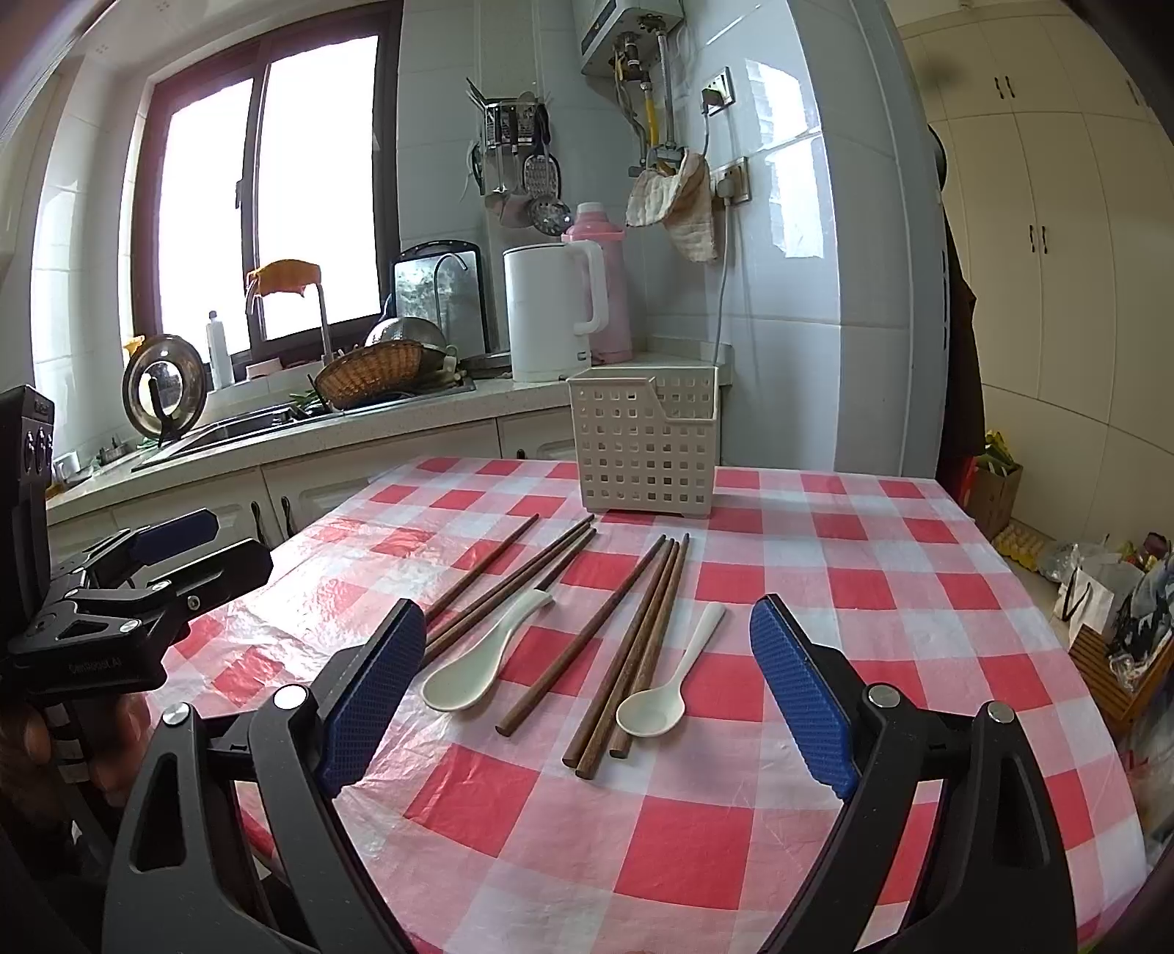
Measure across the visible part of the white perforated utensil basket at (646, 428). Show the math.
True size ≈ 14.8 cm
Opposite edges: (575, 441), (718, 441)
Size in the image = 718 − 575 = 143 px
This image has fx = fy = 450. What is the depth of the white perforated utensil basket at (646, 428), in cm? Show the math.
Depth = focal length × true size ÷ size in the image = 450 × 14.8 ÷ 143 = 46.6 cm
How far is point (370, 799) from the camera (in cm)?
18.2
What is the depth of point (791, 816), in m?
0.162
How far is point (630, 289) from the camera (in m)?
1.124
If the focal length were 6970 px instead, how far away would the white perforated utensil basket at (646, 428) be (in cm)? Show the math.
Depth = focal length × true size ÷ size in the image = 6970 × 14.8 ÷ 143 = 721.4 cm
